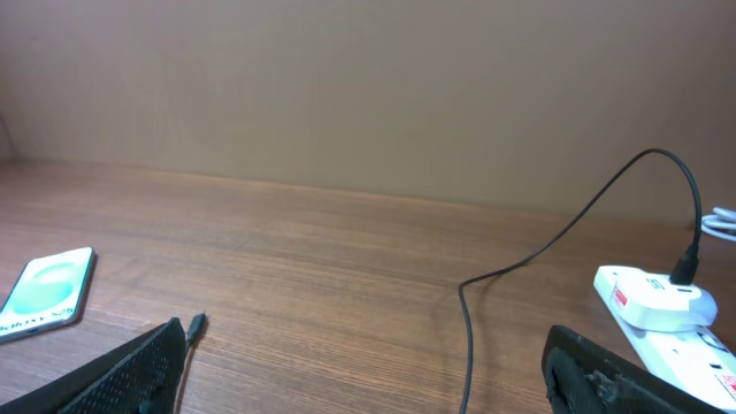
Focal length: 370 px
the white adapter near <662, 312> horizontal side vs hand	Right
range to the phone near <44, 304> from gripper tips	44 cm
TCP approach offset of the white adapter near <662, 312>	17 cm
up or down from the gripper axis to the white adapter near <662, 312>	Down
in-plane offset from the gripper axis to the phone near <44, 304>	33 cm to the left, 18 cm down
